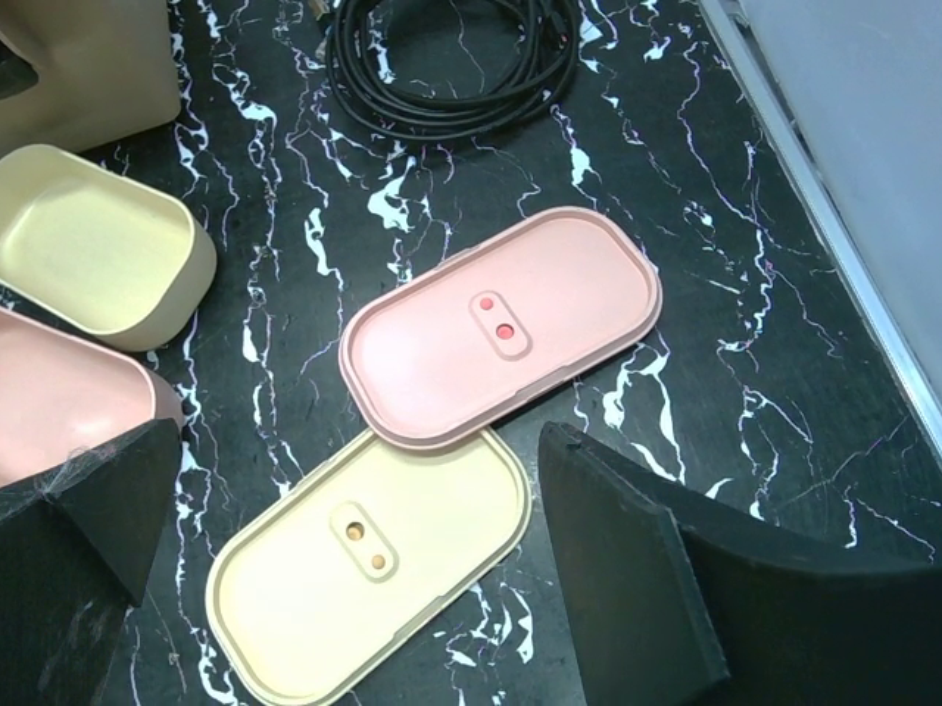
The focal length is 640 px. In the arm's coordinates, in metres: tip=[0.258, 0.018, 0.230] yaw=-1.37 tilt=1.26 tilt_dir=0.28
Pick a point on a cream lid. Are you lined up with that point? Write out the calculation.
Cream lid: pixel (373, 581)
Spot straight below the gripper: (460, 533)
Gap right in the picture ≈ -0.048 m
Gap up in the picture ≈ -0.024 m
Picture right, in the arm's axes = (cos(yaw), sin(yaw)) = (cos(-1.37), sin(-1.37)) = (0.199, -0.980)
Picture up, in the arm's axes = (-sin(yaw), cos(yaw)) = (0.980, 0.199)
Move = gap right × picture right + gap up × picture up = -0.048 × (0.199, -0.980) + (-0.024) × (0.980, 0.199) = (-0.033, 0.042) m
Target = tip + move = (0.258, 0.018) + (-0.033, 0.042) = (0.225, 0.060) m
Length of the move = √((-0.033)² + 0.042²) = 0.053 m
Lined up (within 0.02 m)? 0.053 ≥ 0.02, so no
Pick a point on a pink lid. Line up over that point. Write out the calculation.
Pink lid: pixel (499, 325)
Spot straight below the gripper: (460, 533)
Gap right in the picture ≈ 0.031 m
Gap up in the picture ≈ 0.116 m
Picture right, in the arm's axes = (cos(yaw), sin(yaw)) = (cos(-1.37), sin(-1.37)) = (0.199, -0.980)
Picture up, in the arm's axes = (-sin(yaw), cos(yaw)) = (0.980, 0.199)
Move = gap right × picture right + gap up × picture up = 0.031 × (0.199, -0.980) + 0.116 × (0.980, 0.199) = (0.120, -0.007) m
Target = tip + move = (0.258, 0.018) + (0.120, -0.007) = (0.378, 0.011) m
Length of the move = √(0.120² + (-0.007)²) = 0.120 m
Lined up to begin with (within 0.02 m)? 0.120 ≥ 0.02, so no
